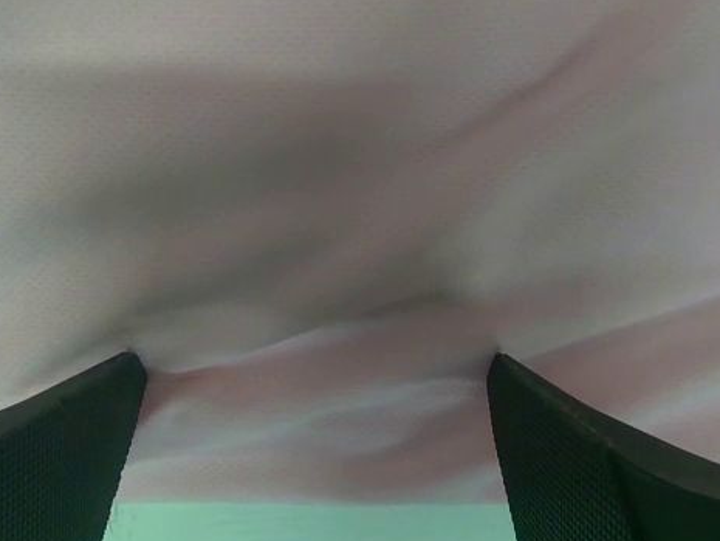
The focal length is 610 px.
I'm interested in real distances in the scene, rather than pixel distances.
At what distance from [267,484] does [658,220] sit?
121 mm

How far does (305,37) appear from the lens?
11.2 cm

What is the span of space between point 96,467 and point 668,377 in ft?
0.45

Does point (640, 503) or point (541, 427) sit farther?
point (541, 427)

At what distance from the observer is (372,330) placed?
0.476ft

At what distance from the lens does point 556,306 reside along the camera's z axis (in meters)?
0.14

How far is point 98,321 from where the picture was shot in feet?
0.46

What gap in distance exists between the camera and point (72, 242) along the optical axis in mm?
129

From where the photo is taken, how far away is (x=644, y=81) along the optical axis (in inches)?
4.72

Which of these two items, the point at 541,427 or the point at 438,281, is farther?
the point at 438,281

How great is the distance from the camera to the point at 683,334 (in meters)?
0.15

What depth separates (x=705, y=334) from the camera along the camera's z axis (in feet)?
0.50

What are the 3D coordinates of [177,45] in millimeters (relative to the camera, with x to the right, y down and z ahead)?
(-34, -41, 111)

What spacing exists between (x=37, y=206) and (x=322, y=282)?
6.2cm

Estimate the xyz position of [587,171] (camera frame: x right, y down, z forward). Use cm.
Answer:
(4.7, -2.0, 12.8)

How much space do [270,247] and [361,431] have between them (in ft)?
0.19

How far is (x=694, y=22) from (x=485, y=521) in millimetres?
145

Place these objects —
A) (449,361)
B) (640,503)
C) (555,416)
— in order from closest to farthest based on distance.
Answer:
(640,503), (555,416), (449,361)

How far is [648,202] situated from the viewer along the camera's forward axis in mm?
132

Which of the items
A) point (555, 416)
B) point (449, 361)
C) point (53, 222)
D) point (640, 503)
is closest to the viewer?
point (640, 503)

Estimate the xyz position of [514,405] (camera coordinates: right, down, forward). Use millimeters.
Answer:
(32, 28, 124)

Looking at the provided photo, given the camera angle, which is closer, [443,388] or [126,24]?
[126,24]
